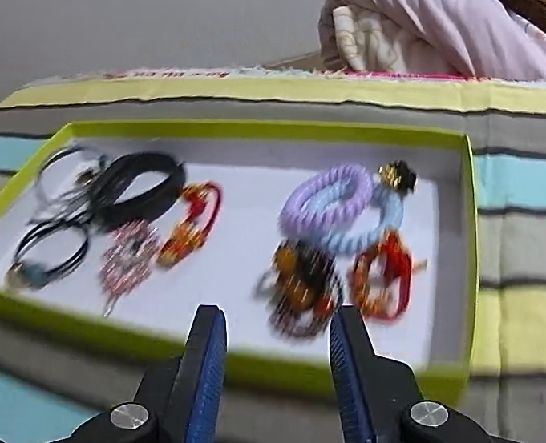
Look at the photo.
Is pixel (309, 87) more distant from the camera than 20 in?
1) No
2) Yes
-> 1
Could you estimate how far pixel (489, 18) is from the camera?
1) 12.5 in
2) 26.1 in
3) 18.1 in
-> 3
What's the depth of pixel (493, 420) in this frame?
1) 2.4 in
2) 4.1 in
3) 6.8 in
4) 1.4 in
-> 3
Under 9 in from the camera, pixel (331, 113)?
1) Yes
2) No
-> 2
Pixel (278, 110) is how far from the camera?
1) 14.2 in
2) 43.8 in
3) 8.1 in
4) 24.9 in
-> 1
How far is pixel (112, 139) from where the picture was taken?
1) 13.2 in
2) 3.5 in
3) 6.8 in
4) 1.8 in
-> 1
Give the 3D distance separating pixel (331, 113) and pixel (489, 18).
1) 6.7 in
2) 15.6 in
3) 10.3 in
-> 3
Say the depth of pixel (265, 102).
1) 14.8 in
2) 22.1 in
-> 1
